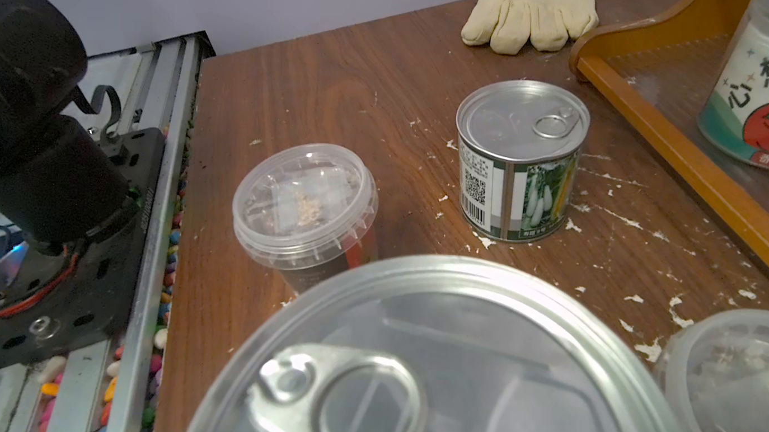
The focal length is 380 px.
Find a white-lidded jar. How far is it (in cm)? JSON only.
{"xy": [306, 200], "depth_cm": 18.8}
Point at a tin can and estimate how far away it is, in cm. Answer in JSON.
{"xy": [523, 121], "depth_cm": 21.3}
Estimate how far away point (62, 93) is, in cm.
21.2
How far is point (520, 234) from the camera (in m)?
0.23
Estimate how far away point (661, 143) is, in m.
0.26
